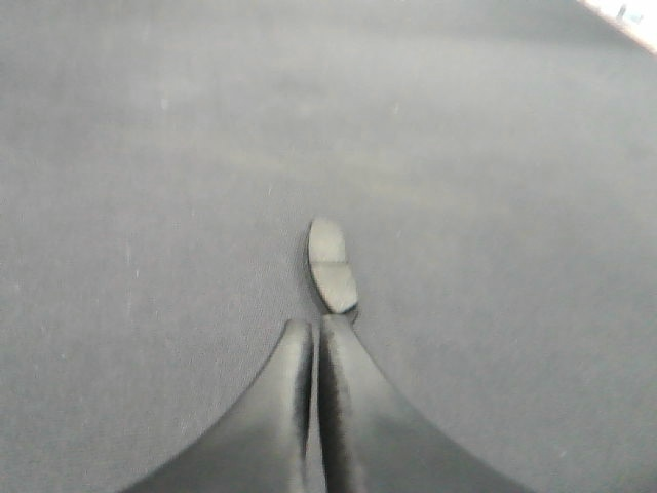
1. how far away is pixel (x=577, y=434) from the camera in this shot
14 in.
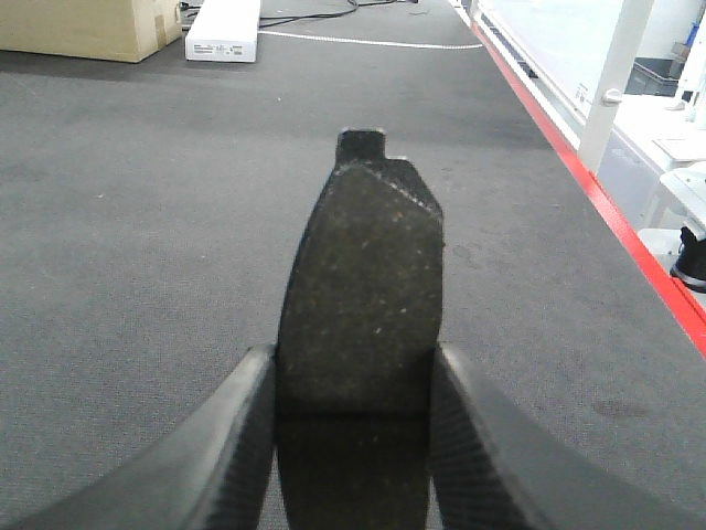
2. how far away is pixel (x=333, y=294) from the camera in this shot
4 in.
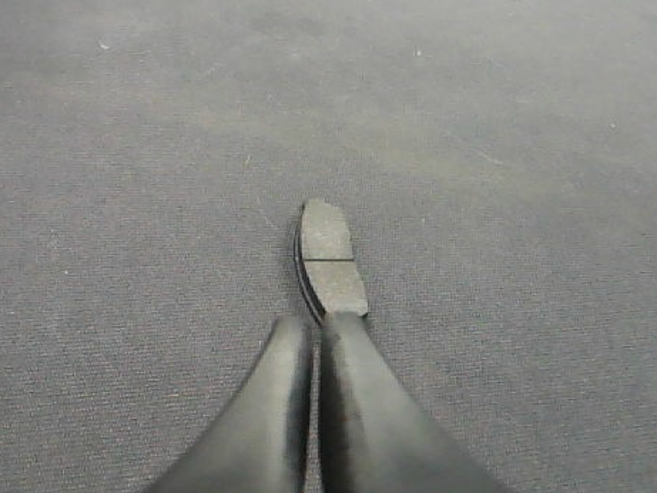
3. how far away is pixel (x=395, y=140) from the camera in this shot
21 in.
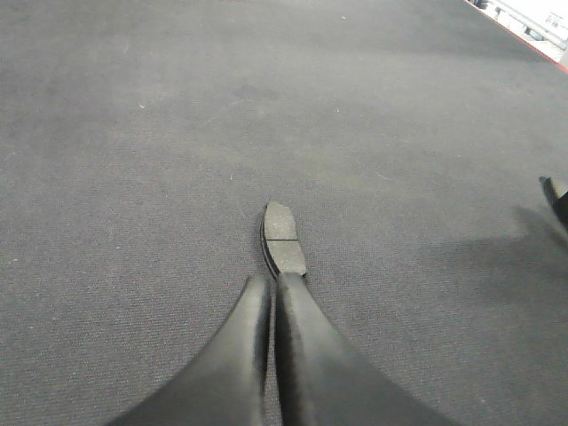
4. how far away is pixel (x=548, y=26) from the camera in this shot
42 in.
